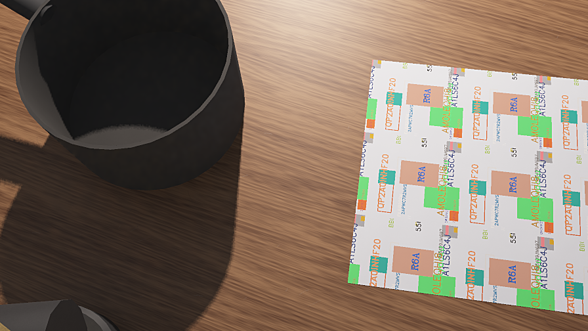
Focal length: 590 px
1. What's the distance from my viewpoint to point (537, 123)? Tell me briefly.
52.0 centimetres from the camera.
2. What's the distance from my viewpoint to the pot seen at (132, 85)? Tell me briefly.
55.2 centimetres from the camera.
3. What's the distance from my viewpoint to point (137, 4)? Tell me briefly.
53.4 centimetres from the camera.
4. What's the distance from my viewpoint to point (451, 17)? Tell me briefly.
56.6 centimetres from the camera.
5. What's the distance from my viewpoint to point (30, 299)? Tell me briefly.
48.5 centimetres from the camera.
6. What's the distance from my viewpoint to point (506, 140)? Tell me briefly.
51.6 centimetres from the camera.
